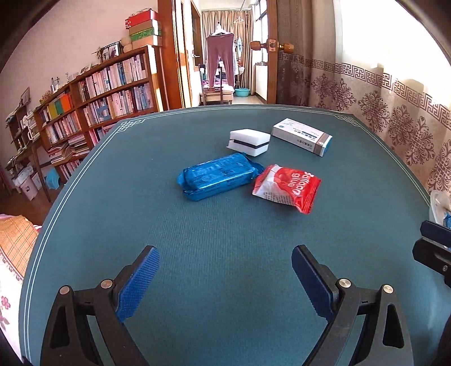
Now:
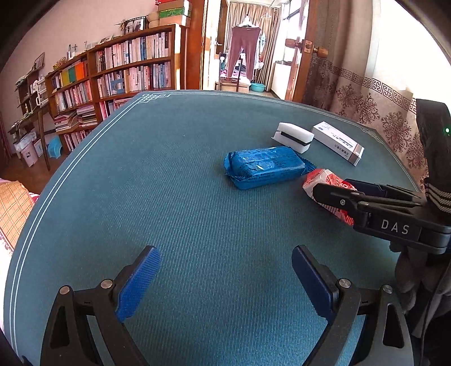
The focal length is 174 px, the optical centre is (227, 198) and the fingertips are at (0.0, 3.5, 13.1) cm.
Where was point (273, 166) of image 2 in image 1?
[219, 176]
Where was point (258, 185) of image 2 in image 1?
[210, 195]
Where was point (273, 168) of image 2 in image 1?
[219, 177]
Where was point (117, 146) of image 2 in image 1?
[101, 174]
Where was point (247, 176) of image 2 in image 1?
[194, 190]
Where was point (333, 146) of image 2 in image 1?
[295, 141]
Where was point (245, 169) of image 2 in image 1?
[193, 183]
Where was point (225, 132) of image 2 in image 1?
[190, 149]
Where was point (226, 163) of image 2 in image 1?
[180, 180]
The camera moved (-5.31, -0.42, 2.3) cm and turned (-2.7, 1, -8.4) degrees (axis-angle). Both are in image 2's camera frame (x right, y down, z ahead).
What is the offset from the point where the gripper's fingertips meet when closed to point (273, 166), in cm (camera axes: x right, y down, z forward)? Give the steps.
Same point in image 1: (219, 176)
Lens distortion: small
Without the rotation = (219, 176) rotated by (2.7, -1, 8.4) degrees = (220, 166)
Shift in x = 220 - 273 = -53 px
Pixels from centre = 220 - 227 = -7 px
Depth = (focal length * move right - pixels from centre * move ahead) / shift = (174 * (-5.31) - (-7) * 2.3) / (-53) = (-923.94 - (-16.1)) / (-53) = -907.84 / (-53) = 17.1 cm
Right of the camera ~ 4.7 cm
Down from the camera ~ -3.2 cm
Offset = (right, down, depth) - fingertips = (4.7, -3.2, 17.1) - (0.0, 3.5, 13.1) = (4.7, -6.7, 4.0) cm
Between the fingers? no
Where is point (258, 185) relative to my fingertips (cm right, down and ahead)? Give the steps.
Same point in image 1: (210, 195)
Lens distortion: small
Without the rotation = (210, 195) rotated by (2.7, -1, 8.4) degrees = (208, 184)
Shift in x = 208 - 258 = -50 px
Pixels from centre = 208 - 227 = -19 px
Depth = (focal length * move right - pixels from centre * move ahead) / shift = (174 * (-5.31) - (-19) * 2.3) / (-50) = (-923.94 - (-43.7)) / (-50) = -880.24 / (-50) = 17.6 cm
Right of the camera = (x - centre x) * depth / focal length = (258 - 227) * 17.6 / 174 = 3.1 cm
Down from the camera = (y - centre y) * depth / focal length = (185 - 198) * 17.6 / 174 = -1.3 cm
Offset = (right, down, depth) - fingertips = (3.1, -1.3, 17.6) - (0.0, 3.5, 13.1) = (3.1, -4.8, 4.5) cm
Between the fingers? no
